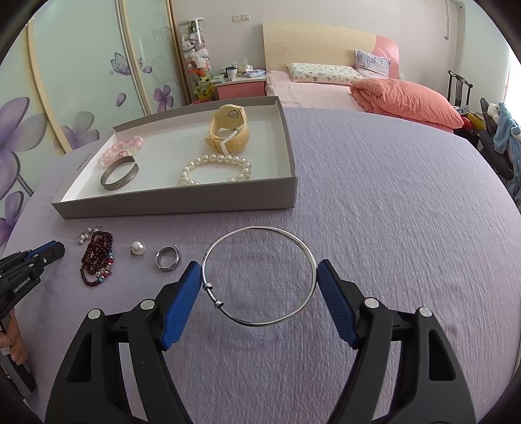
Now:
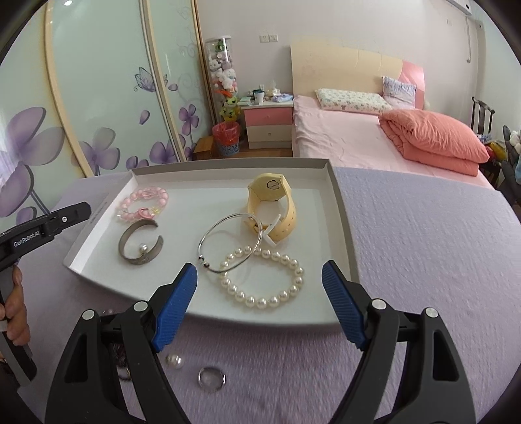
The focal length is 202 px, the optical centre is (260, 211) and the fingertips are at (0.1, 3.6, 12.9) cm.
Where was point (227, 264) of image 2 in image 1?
[188, 169]
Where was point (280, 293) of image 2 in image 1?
[229, 179]
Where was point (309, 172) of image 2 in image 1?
[263, 109]
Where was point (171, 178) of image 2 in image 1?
[147, 129]
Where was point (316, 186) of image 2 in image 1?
[268, 118]
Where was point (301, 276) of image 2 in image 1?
[248, 168]
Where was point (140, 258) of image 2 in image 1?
[119, 181]
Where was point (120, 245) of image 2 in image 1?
[102, 179]
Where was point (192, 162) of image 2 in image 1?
[163, 113]
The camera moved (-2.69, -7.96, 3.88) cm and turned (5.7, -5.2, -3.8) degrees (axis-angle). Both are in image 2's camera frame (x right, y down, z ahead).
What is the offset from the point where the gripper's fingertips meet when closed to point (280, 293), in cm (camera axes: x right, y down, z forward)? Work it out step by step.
Same point in image 1: (229, 179)
Lens distortion: small
Without the rotation = (229, 179) rotated by (-5.7, 5.2, 3.8) degrees = (249, 198)
Disparity in y = 198 - 293 = -95 px
Pixels from centre = 198 - 211 = -13 px
Depth = (focal length * move down - pixels from centre * move ahead) / disparity = (202 * (-7.96) - (-13) * 3.88) / (-95) = (-1607.92 - (-50.44)) / (-95) = -1557.48 / (-95) = 16.4 cm
Right of the camera: about 1.7 cm
Down from the camera: about 7.1 cm
Offset = (right, down, depth) - fingertips = (1.7, 7.1, 16.4) - (0.1, 3.6, 12.9) = (1.6, 3.5, 3.5) cm
Between the fingers? no
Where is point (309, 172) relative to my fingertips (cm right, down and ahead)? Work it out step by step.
Same point in image 1: (263, 109)
Lens distortion: too large to triangulate
Depth by eye: about 26.4 cm
Right of the camera: about 6.7 cm
Down from the camera: about -5.3 cm
Offset = (right, down, depth) - fingertips = (6.7, -5.3, 26.4) - (0.1, 3.6, 12.9) = (6.6, -8.9, 13.5) cm
Between the fingers? no
